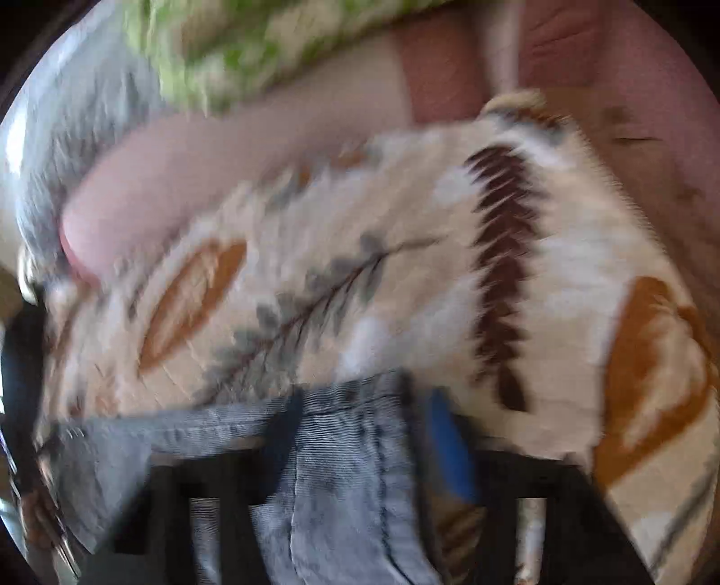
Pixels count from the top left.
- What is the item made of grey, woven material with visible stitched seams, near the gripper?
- A denim garment, probably jeans
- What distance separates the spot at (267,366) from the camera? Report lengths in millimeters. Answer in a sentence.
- The spot at (267,366) has a depth from the camera of 159 mm.
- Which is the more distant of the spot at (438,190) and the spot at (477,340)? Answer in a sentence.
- Comparing the spot at (477,340) and the spot at (438,190), the more distant object is the spot at (438,190).
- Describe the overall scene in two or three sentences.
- A gripper's dark fingers reach in from the bottom over a piece of grey denim lying on a cream, leaf-patterned fabric. Behind it are plain pinkish fabric, a green-and-white patterned cloth and a pale grey item at the upper left. The view is slightly blurry and has dark, rounded corners.
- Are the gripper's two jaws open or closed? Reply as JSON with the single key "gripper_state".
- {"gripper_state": "open"}
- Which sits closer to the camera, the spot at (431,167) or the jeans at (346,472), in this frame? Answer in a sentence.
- Of the spot at (431,167) and the jeans at (346,472), the shallower in depth is the jeans at (346,472).
